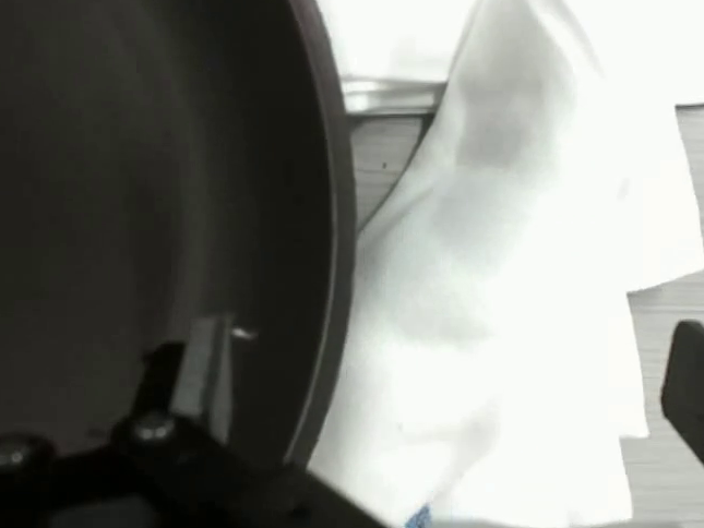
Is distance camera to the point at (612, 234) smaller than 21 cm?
no

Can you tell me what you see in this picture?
A large dark, round pan-like object is on the left, beside crumpled white cloth lying on a light grey wood-grain surface, with dark gripper parts at the edges.

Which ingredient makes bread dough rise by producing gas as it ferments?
Yeast

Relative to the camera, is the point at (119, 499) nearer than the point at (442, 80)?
yes

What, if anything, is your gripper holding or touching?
Possibly a dark round pan

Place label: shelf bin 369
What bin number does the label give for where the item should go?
The label gives bin number 369.

